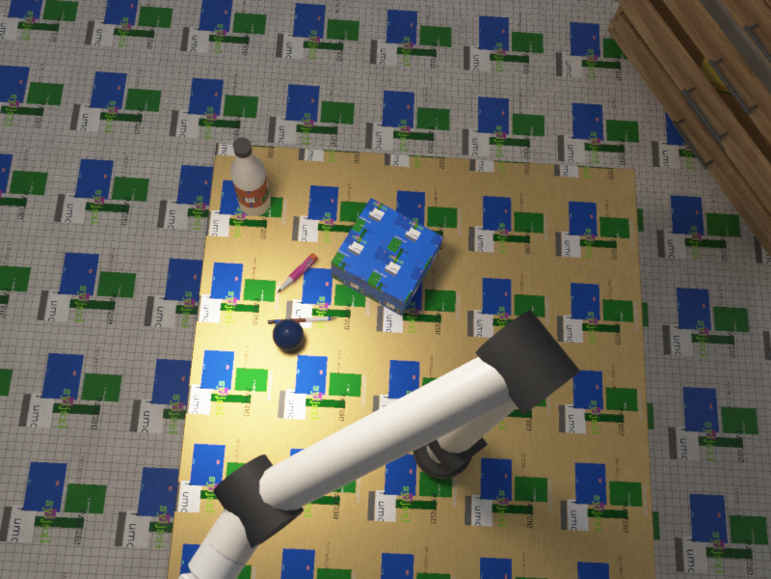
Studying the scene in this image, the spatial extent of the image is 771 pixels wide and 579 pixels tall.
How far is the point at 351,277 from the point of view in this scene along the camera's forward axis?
1.538 metres

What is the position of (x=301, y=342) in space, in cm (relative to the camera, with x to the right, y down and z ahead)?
(-14.9, 9.3, 152.7)

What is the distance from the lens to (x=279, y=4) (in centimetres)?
256.4

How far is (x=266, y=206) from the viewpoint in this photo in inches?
63.76

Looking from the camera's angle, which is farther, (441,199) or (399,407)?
(441,199)

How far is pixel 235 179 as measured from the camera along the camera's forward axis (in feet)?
4.907

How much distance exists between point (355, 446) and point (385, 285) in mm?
550

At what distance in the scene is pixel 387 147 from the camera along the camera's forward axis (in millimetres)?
2440

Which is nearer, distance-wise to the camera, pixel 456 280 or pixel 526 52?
pixel 456 280

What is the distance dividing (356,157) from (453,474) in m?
0.632

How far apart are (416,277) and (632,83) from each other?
4.464ft

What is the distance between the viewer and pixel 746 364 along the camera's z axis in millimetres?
2302

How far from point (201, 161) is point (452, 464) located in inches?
54.03

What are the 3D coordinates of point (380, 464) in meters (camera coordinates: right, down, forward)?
(-0.006, 0.204, 1.005)

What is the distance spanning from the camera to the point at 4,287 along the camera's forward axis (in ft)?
7.406

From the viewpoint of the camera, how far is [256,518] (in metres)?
1.038

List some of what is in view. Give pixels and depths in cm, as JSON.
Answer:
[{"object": "ball", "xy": [287, 334], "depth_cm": 150.7}, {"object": "box", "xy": [385, 256], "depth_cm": 153.0}]

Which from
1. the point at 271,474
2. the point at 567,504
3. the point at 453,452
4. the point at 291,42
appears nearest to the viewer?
the point at 271,474
